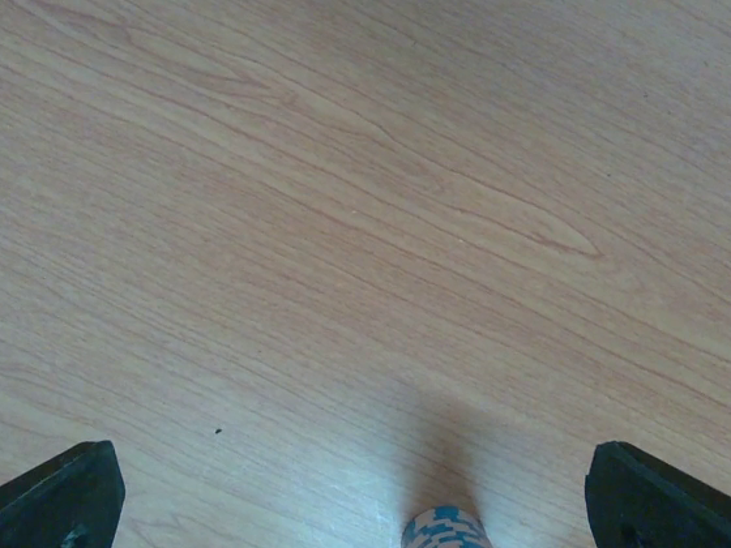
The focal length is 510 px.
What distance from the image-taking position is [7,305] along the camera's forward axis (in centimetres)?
22.0

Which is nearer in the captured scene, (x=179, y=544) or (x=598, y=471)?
(x=598, y=471)

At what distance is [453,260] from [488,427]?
7.6cm

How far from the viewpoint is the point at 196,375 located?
0.223 metres

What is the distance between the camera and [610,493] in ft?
0.285

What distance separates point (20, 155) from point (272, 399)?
0.152 m

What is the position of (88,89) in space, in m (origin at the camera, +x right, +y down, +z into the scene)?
(-0.118, -0.079, 0.215)

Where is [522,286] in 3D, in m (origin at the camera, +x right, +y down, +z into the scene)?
(0.068, 0.005, 0.223)

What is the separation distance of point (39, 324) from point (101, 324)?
2.8 cm

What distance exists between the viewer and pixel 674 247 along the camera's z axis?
22.3cm

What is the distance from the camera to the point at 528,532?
0.757ft

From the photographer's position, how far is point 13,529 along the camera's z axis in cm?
6.4

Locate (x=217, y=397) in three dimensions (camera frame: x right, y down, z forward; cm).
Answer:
(-6.6, 5.5, 22.4)

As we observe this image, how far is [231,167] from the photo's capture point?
218mm

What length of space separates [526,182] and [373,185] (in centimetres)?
6.5

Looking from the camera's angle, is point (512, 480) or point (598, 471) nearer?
point (598, 471)

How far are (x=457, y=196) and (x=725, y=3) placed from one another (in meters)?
0.134

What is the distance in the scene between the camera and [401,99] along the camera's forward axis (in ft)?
0.713

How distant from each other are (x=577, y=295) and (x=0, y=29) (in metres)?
0.272

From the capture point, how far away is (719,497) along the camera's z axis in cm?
6.9
